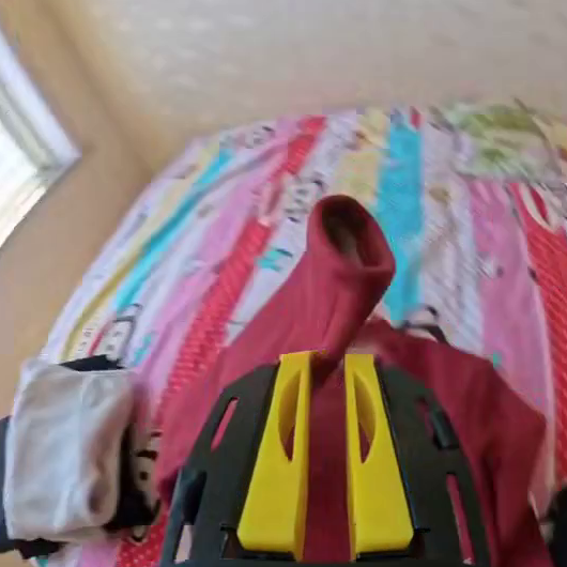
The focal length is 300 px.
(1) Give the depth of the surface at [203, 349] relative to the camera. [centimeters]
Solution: approximately 59.8 cm
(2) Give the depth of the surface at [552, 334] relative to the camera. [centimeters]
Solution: approximately 37.8 cm
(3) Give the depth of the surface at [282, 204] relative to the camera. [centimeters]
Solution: approximately 85.3 cm
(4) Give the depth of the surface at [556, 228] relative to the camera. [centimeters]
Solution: approximately 52.2 cm
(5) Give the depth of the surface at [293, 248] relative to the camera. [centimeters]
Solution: approximately 70.5 cm
